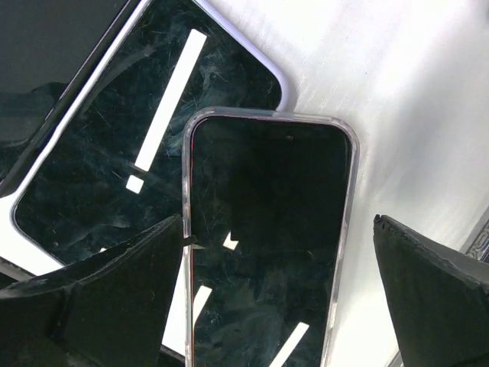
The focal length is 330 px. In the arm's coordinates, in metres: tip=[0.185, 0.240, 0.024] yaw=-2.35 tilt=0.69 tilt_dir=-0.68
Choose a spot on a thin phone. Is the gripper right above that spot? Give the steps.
Thin phone: pixel (270, 160)
Going straight down, the gripper lands at: (278, 220)
Error right in the image ≈ -0.003 m
Error up in the image ≈ 0.027 m
Image right, in the arm's axes = (cos(yaw), sin(yaw)) = (cos(-2.35), sin(-2.35)) = (-0.703, -0.711)
Image up, in the arm's axes = (-sin(yaw), cos(yaw)) = (0.711, -0.703)
Move = error right × image right + error up × image up = -0.003 × (-0.703, -0.711) + 0.027 × (0.711, -0.703) = (0.021, -0.017) m
Goal = tip + move = (0.185, 0.240) + (0.021, -0.017) = (0.206, 0.223) m
Distance to move = √(0.021² + (-0.017)²) = 0.027 m
Lined up (within 0.02 m)? 0.027 ≥ 0.02, so no
